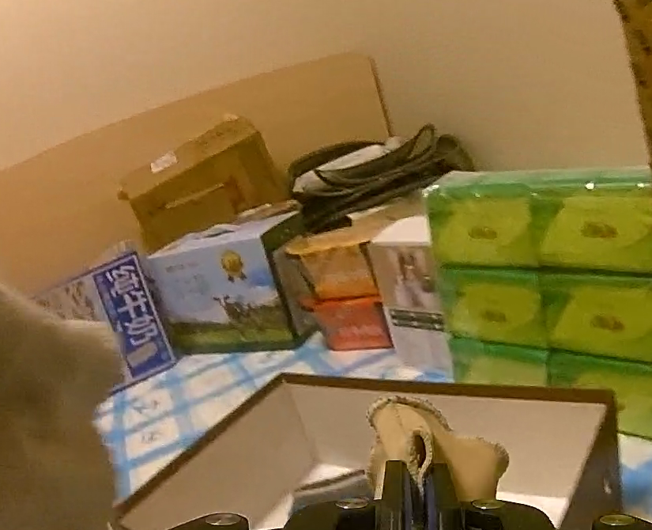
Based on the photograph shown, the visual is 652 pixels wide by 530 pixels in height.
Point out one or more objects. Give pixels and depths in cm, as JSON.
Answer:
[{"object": "box", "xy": [605, 445], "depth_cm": 36.4}, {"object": "beige cloth", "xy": [431, 453], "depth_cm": 13.9}]

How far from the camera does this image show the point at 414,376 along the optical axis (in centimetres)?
75.6

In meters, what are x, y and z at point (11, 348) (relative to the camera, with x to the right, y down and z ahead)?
(-0.182, 0.042, 0.303)

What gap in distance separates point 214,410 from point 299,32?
4.712ft

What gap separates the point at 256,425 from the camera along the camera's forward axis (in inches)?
22.45

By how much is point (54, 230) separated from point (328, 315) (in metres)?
1.15

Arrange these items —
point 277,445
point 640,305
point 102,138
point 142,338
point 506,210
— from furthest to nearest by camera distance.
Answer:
point 102,138, point 142,338, point 277,445, point 506,210, point 640,305

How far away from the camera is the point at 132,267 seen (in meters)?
1.03

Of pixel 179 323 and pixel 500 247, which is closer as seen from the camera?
pixel 500 247

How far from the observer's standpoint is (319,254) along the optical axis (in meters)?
0.87

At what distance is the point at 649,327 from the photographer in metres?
0.46

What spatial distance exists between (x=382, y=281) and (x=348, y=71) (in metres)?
1.35

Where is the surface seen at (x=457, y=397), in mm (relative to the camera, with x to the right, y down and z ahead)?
(110, 110, 477)

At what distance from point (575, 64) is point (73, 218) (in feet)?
4.69

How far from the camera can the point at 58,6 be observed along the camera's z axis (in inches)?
64.09

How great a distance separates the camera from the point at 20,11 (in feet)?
5.21

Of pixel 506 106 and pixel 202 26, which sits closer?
pixel 506 106

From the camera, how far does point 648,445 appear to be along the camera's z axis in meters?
0.47
